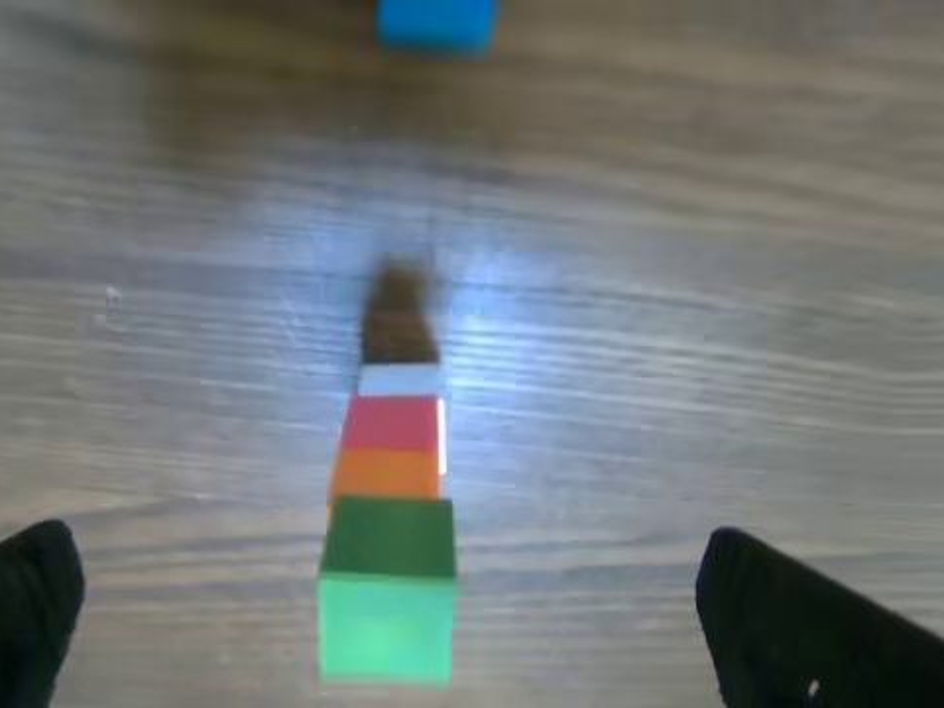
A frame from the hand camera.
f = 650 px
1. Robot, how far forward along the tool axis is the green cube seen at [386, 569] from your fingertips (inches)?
~0.7 in
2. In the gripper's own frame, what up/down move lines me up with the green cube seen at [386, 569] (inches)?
down 0.9 in
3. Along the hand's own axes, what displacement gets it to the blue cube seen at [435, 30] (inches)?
right 0.4 in / up 2.8 in / forward 3.7 in
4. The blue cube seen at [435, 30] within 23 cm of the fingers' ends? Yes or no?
yes
